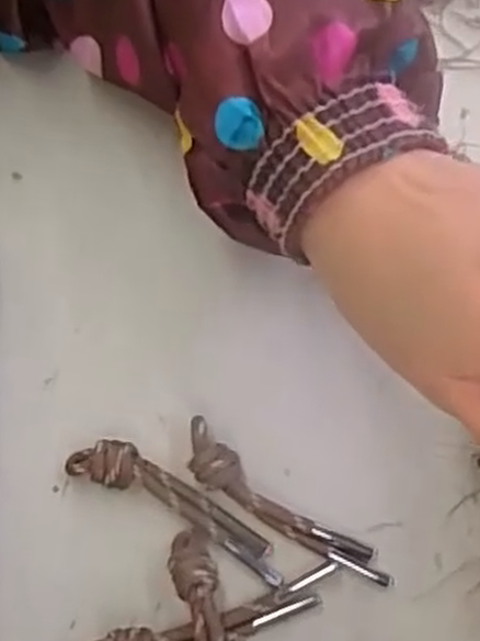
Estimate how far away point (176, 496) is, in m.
0.295
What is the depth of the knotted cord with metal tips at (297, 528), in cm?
30.0
